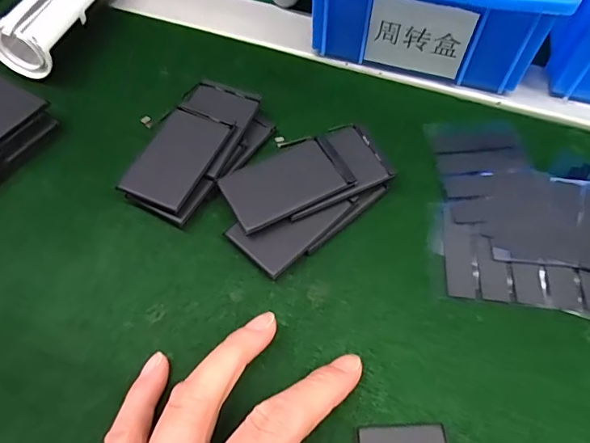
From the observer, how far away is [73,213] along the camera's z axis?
0.229 m

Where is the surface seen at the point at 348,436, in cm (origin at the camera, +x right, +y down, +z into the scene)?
(2.0, 8.2, 18.0)

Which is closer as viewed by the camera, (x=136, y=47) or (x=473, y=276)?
(x=473, y=276)

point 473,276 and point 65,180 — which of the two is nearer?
point 473,276

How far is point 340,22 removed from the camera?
26.1cm

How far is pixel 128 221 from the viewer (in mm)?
229

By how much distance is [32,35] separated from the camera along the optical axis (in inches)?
10.12

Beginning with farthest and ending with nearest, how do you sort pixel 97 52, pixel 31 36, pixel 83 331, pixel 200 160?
1. pixel 97 52
2. pixel 31 36
3. pixel 200 160
4. pixel 83 331

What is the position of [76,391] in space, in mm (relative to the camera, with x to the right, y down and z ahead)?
(-85, 66, 185)

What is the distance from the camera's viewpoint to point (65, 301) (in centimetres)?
20.6

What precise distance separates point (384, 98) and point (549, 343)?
0.507 ft

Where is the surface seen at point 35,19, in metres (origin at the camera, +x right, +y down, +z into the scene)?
(-0.142, -0.111, 0.260)

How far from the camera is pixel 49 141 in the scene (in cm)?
25.2

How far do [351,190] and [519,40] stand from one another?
4.63 inches

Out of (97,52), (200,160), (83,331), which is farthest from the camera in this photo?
(97,52)

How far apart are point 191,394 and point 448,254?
13.0cm

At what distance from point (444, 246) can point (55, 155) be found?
20.3cm

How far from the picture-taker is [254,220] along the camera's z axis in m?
0.213

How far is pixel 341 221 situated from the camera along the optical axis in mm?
225

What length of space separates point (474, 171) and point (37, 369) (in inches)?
8.63

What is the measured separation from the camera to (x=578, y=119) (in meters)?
0.268

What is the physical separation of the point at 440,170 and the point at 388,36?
8.2cm

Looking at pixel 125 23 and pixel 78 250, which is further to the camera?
pixel 125 23
